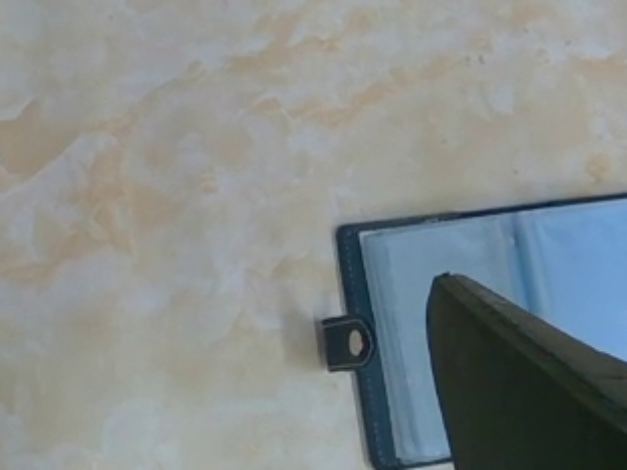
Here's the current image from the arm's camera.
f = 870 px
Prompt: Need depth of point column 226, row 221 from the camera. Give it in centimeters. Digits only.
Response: 36.8

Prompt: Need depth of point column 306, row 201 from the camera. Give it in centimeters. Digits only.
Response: 38.0

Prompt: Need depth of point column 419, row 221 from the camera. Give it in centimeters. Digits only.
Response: 39.2

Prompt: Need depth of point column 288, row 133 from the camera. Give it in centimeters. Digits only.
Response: 38.1

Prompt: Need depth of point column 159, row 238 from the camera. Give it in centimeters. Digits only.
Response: 35.8

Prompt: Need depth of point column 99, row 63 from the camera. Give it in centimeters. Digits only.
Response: 35.9

